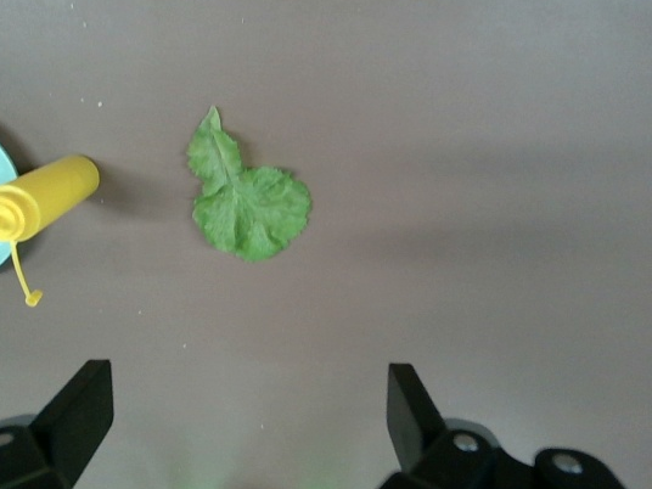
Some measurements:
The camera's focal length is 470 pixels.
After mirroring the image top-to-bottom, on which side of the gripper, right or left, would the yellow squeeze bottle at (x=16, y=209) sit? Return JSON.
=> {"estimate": "left"}
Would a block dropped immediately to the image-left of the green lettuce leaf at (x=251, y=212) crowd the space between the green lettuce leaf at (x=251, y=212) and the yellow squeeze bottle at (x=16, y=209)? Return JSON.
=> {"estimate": "yes"}
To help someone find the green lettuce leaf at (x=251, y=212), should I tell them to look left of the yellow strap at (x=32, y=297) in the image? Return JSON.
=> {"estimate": "no"}
